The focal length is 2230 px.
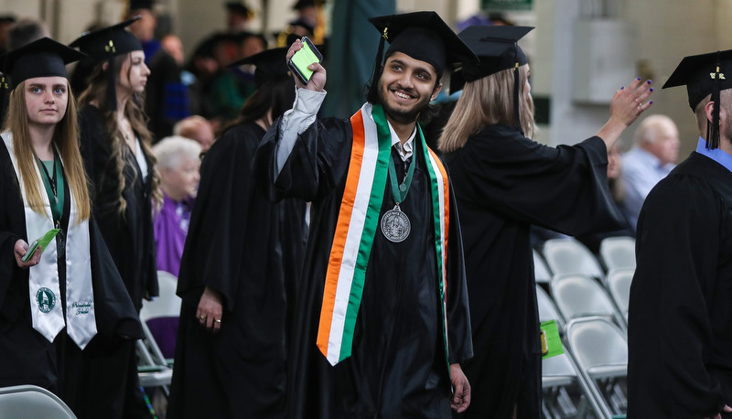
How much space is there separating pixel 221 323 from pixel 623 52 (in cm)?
1192

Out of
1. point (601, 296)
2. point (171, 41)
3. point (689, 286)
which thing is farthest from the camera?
point (171, 41)

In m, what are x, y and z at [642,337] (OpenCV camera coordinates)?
(0.87, 0.40, 7.00)

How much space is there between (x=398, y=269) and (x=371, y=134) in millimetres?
462

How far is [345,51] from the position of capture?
13.0m

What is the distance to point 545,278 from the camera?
15250 millimetres

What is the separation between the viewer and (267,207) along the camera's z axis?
10500mm

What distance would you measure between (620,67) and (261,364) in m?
11.9

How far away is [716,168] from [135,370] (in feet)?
13.2

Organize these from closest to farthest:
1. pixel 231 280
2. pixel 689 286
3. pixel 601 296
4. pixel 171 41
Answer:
1. pixel 689 286
2. pixel 231 280
3. pixel 601 296
4. pixel 171 41

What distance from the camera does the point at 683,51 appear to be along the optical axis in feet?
74.4

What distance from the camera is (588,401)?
1028 cm

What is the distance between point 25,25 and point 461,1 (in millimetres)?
13098

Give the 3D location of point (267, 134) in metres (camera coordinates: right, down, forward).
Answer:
(-0.30, -0.23, 6.82)

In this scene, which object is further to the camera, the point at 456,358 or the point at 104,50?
the point at 104,50

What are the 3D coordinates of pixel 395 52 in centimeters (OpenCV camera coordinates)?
(10, -53, 756)

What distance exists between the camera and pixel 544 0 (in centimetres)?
2175

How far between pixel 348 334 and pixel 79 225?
2.47m

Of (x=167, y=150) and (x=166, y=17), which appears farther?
(x=166, y=17)

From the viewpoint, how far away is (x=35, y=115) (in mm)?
9109

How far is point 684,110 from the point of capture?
22812mm

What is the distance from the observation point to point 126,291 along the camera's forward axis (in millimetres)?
9609

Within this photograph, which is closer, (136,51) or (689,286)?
(689,286)
